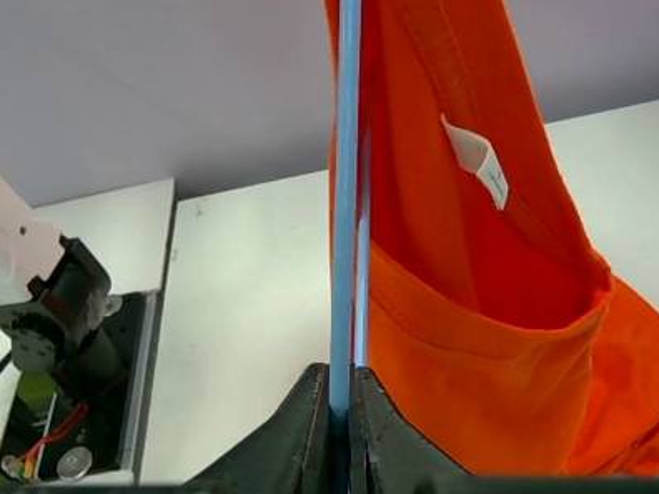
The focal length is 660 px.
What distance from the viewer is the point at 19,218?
46.5 cm

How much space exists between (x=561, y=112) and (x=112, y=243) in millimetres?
538

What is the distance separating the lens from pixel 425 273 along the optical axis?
223 mm

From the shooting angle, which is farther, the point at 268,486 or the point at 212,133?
the point at 212,133

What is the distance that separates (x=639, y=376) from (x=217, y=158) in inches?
20.21

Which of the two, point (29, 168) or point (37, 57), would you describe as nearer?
point (37, 57)

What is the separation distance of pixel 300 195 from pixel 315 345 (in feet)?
0.704

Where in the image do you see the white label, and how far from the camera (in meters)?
(478, 157), 0.212 meters

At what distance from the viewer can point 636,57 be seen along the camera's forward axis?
2.425 ft

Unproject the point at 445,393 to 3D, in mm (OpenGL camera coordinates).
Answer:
(44, -56, -246)

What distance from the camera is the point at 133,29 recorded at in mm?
669

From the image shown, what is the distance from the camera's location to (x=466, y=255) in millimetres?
228

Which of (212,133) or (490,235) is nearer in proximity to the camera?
(490,235)

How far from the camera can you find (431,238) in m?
0.218

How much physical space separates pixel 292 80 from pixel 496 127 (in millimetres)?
535

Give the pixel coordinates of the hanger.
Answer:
[348,140]

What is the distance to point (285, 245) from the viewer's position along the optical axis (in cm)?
68.0

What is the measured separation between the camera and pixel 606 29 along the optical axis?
71.3 centimetres

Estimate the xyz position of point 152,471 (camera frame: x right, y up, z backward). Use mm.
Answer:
(-141, -179, -515)
